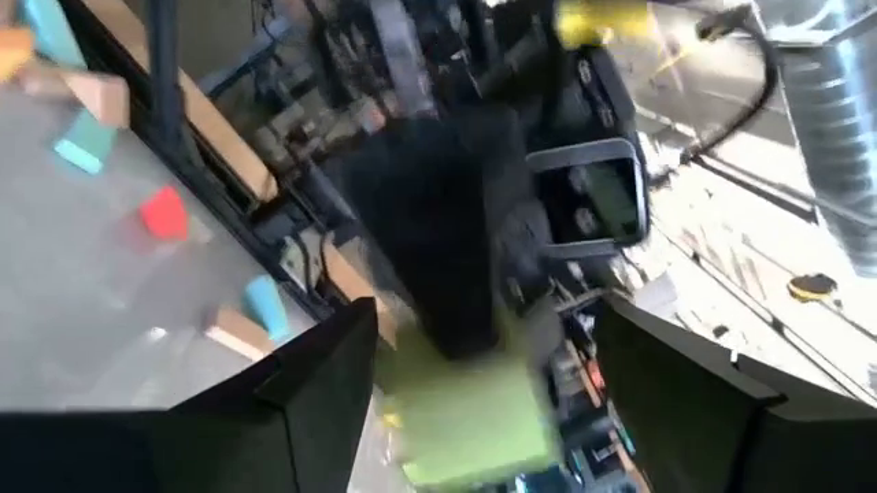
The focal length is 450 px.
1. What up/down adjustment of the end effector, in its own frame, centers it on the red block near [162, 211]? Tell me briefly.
It's 2.2 inches down.
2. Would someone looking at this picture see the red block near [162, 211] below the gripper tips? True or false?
False.
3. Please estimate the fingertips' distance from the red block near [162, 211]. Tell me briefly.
It's 15.2 inches.
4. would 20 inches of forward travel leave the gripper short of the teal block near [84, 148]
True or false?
false
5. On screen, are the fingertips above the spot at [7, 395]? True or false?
True.
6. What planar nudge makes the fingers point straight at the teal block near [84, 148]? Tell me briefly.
Correction is 11.8 inches to the left and 0.1 inches up.
